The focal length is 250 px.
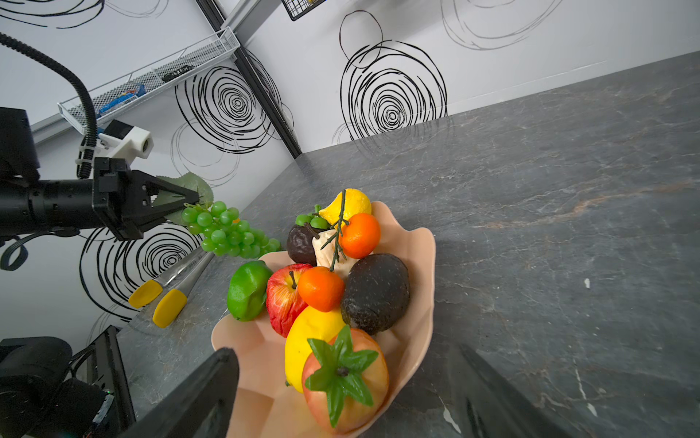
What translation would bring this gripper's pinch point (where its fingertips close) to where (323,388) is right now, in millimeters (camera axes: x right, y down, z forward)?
(-10, 42, 47)

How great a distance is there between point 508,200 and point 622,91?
239 millimetres

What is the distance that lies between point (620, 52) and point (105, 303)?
1135 millimetres

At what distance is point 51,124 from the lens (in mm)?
519

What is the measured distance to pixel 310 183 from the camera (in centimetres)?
66.1

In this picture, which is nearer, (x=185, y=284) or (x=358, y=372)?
(x=358, y=372)

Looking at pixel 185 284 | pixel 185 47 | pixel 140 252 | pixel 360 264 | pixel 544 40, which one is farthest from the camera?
pixel 185 47

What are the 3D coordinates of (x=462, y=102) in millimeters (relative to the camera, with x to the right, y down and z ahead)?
(276, -246, 562)

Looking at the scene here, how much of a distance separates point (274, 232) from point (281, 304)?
1.036ft

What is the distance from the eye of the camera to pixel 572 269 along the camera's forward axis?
0.212 metres

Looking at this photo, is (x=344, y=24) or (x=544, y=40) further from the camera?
(x=344, y=24)

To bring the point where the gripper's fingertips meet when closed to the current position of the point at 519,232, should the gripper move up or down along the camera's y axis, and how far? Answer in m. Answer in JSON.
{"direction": "up", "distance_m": 0.036}

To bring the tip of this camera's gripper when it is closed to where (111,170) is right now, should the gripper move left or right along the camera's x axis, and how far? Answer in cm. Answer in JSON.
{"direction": "left", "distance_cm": 27.1}

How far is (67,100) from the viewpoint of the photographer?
0.496m

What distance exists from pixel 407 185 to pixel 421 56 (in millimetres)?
323

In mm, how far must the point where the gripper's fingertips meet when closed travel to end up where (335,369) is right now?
66

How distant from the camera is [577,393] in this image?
159mm

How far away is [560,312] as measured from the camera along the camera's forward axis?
194 mm

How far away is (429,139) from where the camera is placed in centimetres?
51.2

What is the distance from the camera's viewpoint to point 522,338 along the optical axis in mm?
194

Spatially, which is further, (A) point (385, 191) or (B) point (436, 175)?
(A) point (385, 191)

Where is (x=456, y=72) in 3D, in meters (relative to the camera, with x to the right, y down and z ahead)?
(0.250, -0.296, 0.533)

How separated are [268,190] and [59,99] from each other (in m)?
0.487

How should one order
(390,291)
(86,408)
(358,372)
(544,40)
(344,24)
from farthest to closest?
(344,24) > (544,40) > (86,408) > (390,291) > (358,372)

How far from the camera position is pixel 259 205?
72.7 cm

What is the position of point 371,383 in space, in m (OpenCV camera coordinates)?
(0.018, 0.094, 0.148)

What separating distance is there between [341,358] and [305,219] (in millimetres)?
179
